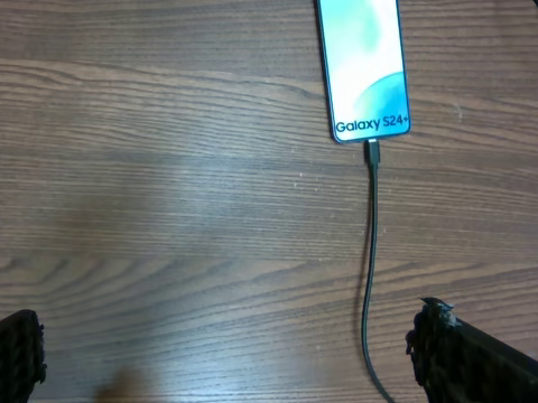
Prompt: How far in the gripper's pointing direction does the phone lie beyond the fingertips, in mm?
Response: 284 millimetres

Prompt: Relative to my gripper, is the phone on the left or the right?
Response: right

